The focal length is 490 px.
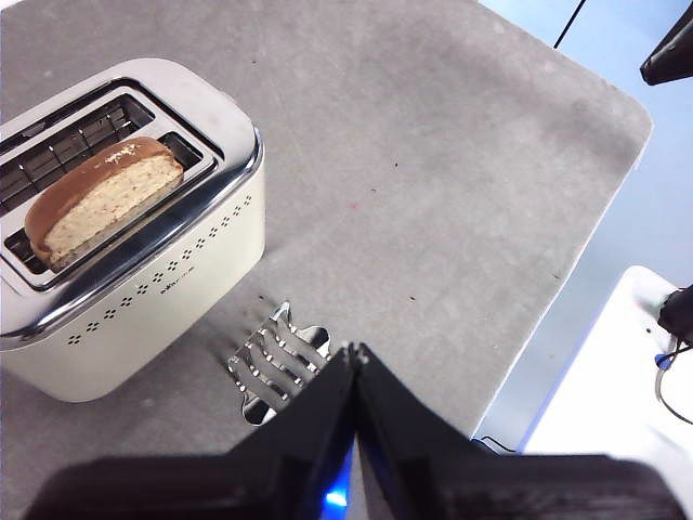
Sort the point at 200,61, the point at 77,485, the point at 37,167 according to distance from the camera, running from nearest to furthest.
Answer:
the point at 77,485 → the point at 37,167 → the point at 200,61

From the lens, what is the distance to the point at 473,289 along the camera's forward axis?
56.6 centimetres

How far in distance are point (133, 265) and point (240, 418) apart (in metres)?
0.201

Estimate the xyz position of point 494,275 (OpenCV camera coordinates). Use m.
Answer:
(0.164, 0.018, 0.579)

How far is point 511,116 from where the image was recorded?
70.7 cm

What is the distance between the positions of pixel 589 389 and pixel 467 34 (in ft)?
1.839

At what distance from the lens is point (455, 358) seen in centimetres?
52.5

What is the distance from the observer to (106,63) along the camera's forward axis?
2.091 ft

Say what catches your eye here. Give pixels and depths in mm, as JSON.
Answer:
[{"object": "rack", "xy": [280, 363], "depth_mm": 495}, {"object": "slice", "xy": [103, 199], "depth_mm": 320}, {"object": "toaster", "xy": [141, 287], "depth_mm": 355}]

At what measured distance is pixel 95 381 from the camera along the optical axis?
409 millimetres

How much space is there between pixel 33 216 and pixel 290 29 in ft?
1.755

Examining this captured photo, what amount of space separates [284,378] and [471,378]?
0.640 ft

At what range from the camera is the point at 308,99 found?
26.41 inches

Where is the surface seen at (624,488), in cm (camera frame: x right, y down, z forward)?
(2.9, 2.4, 5.3)

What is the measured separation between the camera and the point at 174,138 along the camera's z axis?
39.0 centimetres

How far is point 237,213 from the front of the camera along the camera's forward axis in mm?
405

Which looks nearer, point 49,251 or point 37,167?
point 49,251

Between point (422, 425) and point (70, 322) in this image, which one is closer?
point (422, 425)
